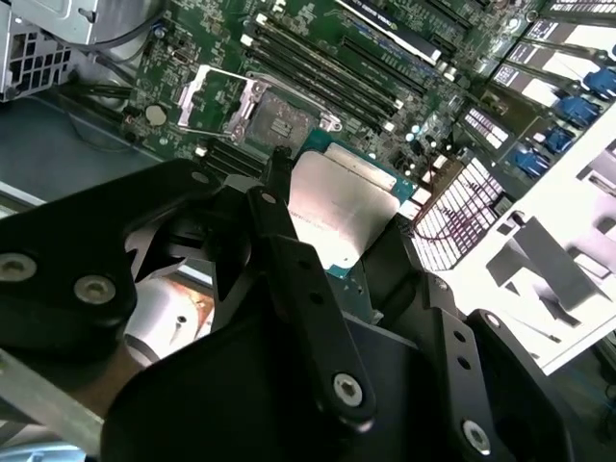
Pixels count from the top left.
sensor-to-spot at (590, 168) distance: 38cm.
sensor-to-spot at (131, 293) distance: 6cm.
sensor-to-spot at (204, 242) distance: 10cm.
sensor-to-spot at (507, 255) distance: 45cm.
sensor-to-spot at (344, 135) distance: 38cm.
